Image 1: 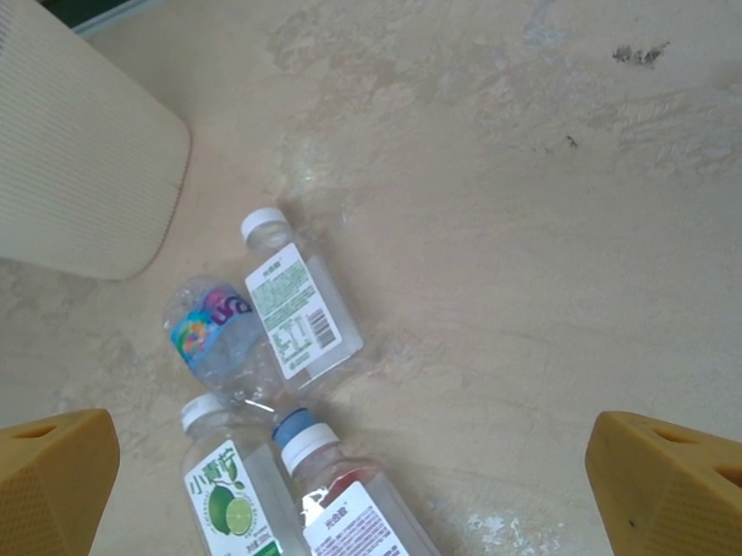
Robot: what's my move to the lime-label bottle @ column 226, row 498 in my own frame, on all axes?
88mm left, 230mm down and 156mm forward to reach the lime-label bottle @ column 226, row 498.
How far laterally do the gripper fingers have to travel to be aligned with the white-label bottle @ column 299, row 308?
My estimate is 40mm left.
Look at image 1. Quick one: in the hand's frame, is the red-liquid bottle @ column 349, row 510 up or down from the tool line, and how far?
The red-liquid bottle @ column 349, row 510 is 197mm down.
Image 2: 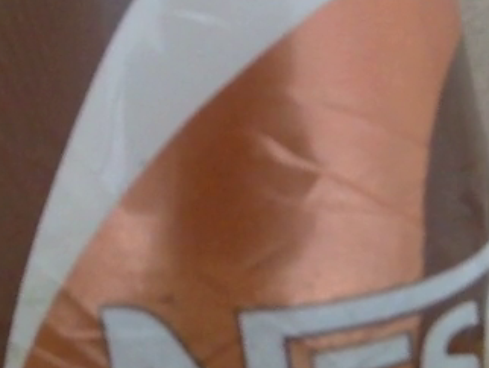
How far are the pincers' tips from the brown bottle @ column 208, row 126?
53mm.
